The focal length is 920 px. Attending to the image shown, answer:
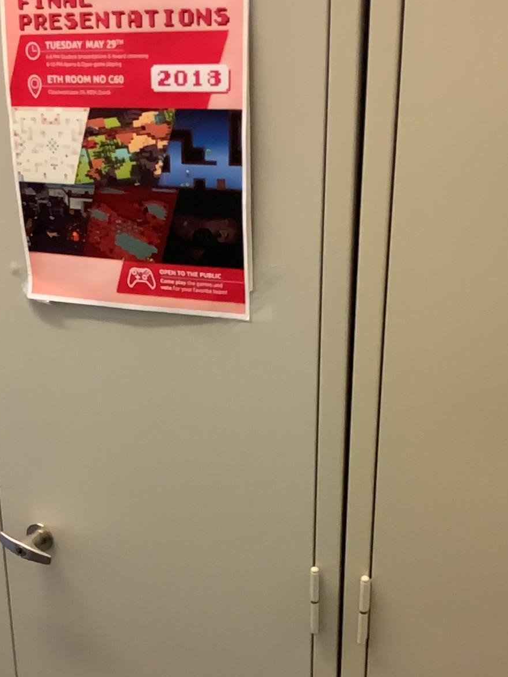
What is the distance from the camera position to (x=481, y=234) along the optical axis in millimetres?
923

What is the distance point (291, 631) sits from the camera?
114 centimetres

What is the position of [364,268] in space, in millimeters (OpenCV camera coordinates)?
(117, -73, 979)

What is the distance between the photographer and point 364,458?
3.39ft

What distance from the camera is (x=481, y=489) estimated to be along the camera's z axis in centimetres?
99

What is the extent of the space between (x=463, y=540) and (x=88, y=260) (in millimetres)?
544

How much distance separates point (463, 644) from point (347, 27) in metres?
0.69

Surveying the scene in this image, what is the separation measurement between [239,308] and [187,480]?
0.79 feet

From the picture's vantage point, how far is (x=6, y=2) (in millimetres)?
1049

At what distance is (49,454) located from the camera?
47.8 inches

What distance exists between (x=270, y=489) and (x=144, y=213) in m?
0.36

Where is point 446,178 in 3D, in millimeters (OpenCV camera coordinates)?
(190, -157, 922)

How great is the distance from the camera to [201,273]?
105cm

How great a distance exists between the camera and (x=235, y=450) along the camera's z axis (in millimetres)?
1100

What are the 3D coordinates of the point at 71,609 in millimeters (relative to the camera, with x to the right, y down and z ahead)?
(-260, 387, 1276)

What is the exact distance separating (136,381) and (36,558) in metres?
0.34

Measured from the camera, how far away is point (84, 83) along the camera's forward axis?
103 centimetres
